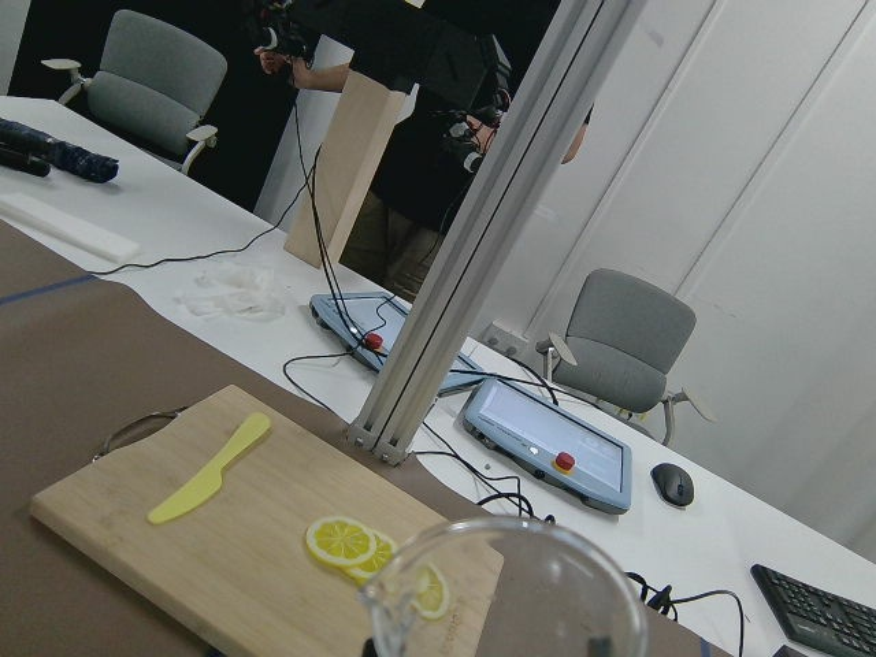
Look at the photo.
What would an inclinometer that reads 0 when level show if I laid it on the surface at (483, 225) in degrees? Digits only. 88
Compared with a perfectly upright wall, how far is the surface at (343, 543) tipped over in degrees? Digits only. 76
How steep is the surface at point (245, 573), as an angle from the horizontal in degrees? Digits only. 5
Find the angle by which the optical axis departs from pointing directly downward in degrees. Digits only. 71
